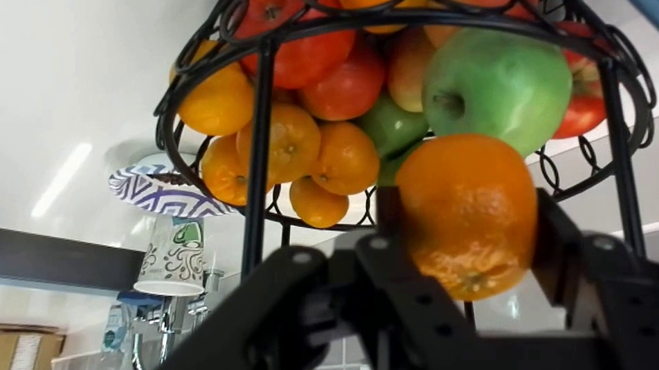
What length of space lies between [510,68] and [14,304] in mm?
1699

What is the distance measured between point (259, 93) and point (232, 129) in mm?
91

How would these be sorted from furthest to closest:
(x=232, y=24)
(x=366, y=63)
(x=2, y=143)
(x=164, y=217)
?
(x=164, y=217) → (x=2, y=143) → (x=366, y=63) → (x=232, y=24)

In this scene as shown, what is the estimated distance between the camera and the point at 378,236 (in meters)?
0.128

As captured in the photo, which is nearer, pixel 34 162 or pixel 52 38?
pixel 52 38

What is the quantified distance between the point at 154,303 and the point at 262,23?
852 millimetres

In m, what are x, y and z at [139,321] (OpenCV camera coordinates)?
(-0.368, 0.267, 1.030)

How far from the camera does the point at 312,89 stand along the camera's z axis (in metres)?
0.310

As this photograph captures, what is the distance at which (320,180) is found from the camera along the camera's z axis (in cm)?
35.7

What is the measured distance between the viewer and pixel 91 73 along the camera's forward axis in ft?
1.385

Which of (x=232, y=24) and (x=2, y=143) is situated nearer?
(x=232, y=24)

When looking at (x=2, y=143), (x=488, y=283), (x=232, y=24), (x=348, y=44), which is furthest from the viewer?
(x=2, y=143)

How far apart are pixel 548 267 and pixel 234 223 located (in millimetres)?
649

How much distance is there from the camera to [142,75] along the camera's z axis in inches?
16.65

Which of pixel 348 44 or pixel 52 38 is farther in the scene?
pixel 52 38

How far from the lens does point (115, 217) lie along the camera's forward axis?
756 millimetres

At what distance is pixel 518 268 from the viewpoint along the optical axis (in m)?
0.149

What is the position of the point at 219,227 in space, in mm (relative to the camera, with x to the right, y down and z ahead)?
(-162, 63, 773)

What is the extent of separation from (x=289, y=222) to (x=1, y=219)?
0.566m

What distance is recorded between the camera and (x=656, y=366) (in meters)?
0.074

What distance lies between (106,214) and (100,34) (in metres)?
0.424

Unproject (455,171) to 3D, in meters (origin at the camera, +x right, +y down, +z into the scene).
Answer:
(0.037, -0.004, 0.149)

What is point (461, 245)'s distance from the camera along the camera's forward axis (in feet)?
0.477
